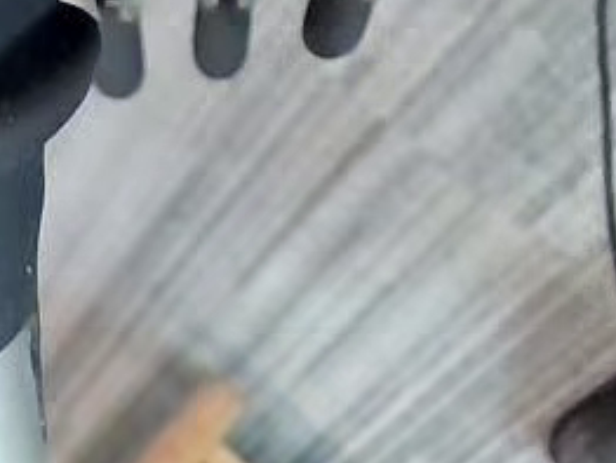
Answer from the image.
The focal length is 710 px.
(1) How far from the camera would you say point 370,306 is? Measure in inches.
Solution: 25.0 in
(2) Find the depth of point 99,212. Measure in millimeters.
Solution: 667 mm
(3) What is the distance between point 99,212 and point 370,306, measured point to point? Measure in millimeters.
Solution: 266 mm
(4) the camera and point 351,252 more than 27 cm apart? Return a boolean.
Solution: true
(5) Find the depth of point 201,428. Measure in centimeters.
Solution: 60.3 cm
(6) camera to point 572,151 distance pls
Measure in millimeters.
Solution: 569 mm
